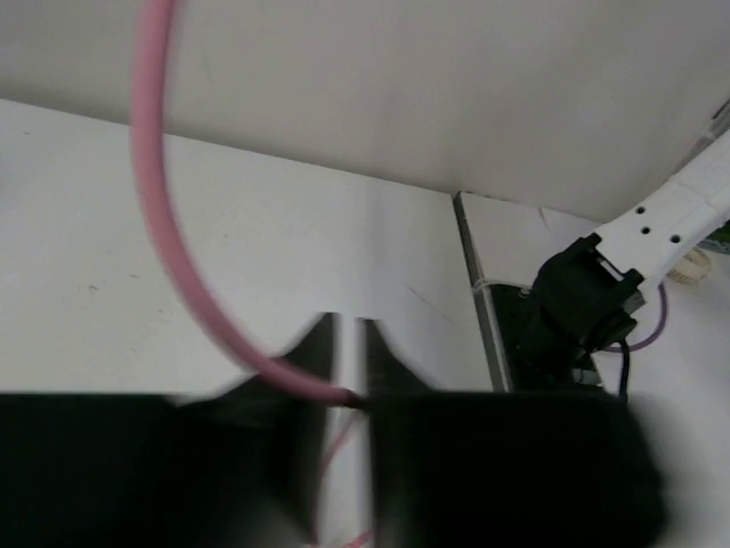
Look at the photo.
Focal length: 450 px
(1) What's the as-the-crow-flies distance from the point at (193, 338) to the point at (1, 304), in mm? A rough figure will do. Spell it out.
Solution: one hundred sixty-four millimetres
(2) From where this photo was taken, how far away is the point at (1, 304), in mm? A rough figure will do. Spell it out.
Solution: three hundred eighty-five millimetres
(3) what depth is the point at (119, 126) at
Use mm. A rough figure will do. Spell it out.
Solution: six hundred six millimetres
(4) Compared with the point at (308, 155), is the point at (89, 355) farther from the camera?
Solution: no
